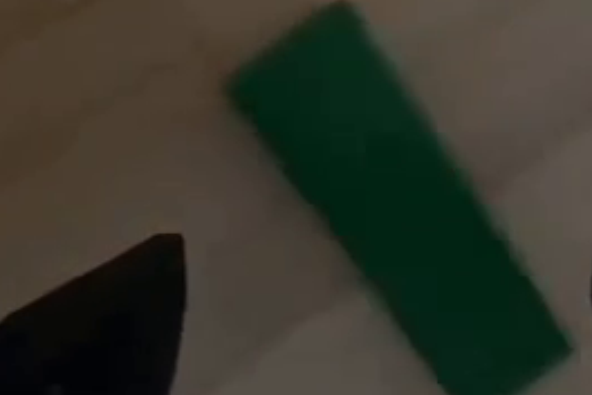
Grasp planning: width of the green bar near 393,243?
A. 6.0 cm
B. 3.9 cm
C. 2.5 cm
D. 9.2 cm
C

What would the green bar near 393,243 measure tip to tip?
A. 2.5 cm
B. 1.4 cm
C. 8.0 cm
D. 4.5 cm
C

